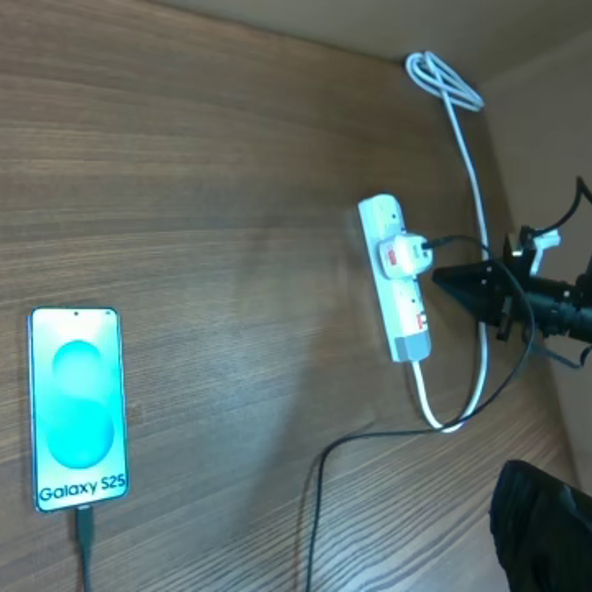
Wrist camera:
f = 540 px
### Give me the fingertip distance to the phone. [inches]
12.8 in

